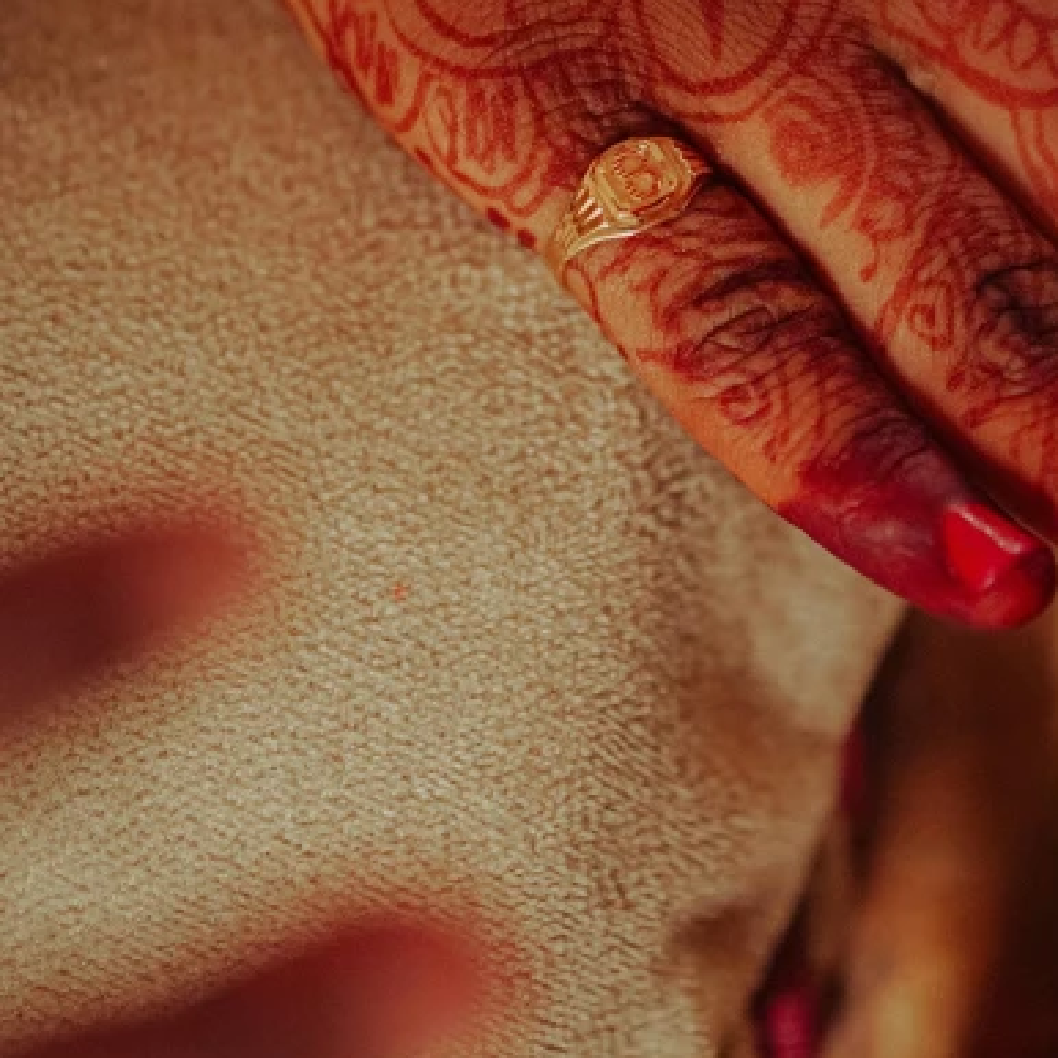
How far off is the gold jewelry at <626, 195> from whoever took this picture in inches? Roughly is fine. Estimated at 9 in.
